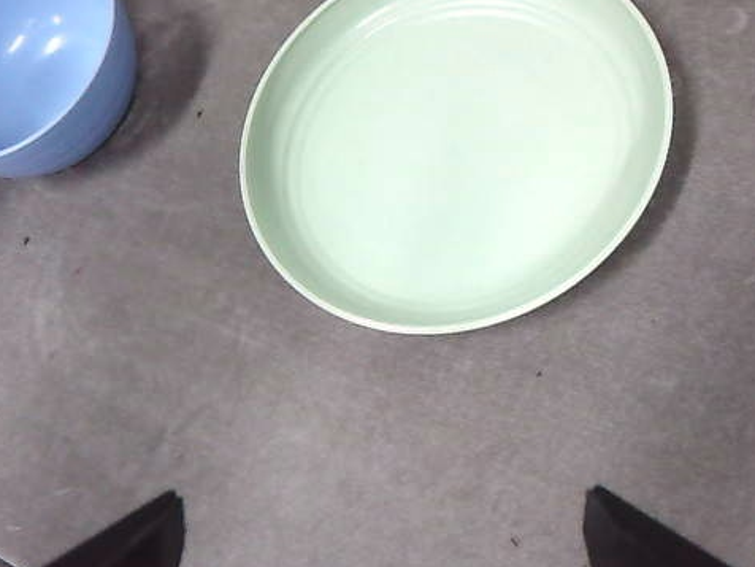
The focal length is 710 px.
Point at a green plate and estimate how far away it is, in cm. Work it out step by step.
Pixel: (454, 145)
Edges: (241, 147), (666, 147)
Apparent size = 666 - 241 = 425 px
Physical size: about 20.4 cm
Depth = focal length * physical size / apparent size = 710 * 20.4 / 425 = 34.1 cm
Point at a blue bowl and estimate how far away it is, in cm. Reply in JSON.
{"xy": [16, 80], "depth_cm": 43.7}
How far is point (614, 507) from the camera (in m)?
0.112
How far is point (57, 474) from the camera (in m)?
0.362
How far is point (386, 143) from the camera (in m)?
0.367
